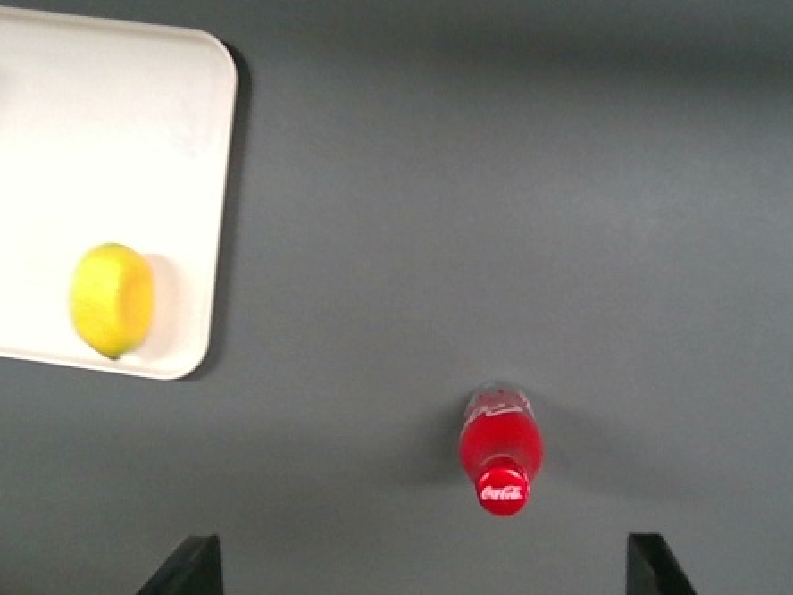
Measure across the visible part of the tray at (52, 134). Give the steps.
Real span ≈ 27.1 cm
Edges: (21, 358), (63, 14)
Span in the image = √((63 − 21)² + (358 − 14)²) = 347 px
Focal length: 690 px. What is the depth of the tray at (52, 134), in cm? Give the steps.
Depth = focal length × real span ÷ span in the image = 690 × 27.1 ÷ 347 = 53.9 cm
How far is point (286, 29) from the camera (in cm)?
52.0
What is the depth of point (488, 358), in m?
0.528
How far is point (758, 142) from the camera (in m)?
0.512
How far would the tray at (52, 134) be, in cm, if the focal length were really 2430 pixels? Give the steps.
Depth = focal length × real span ÷ span in the image = 2430 × 27.1 ÷ 347 = 189.8 cm
